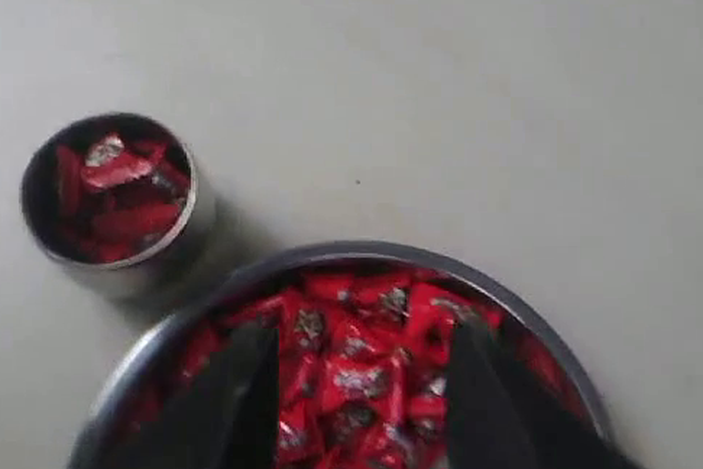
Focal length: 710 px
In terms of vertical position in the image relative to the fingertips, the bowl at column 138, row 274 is further up.
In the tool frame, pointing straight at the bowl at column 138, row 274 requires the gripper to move down.
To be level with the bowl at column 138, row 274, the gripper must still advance 15.6 cm.
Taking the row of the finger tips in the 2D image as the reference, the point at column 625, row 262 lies above it.
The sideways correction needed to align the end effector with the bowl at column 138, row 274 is 9.0 cm left.
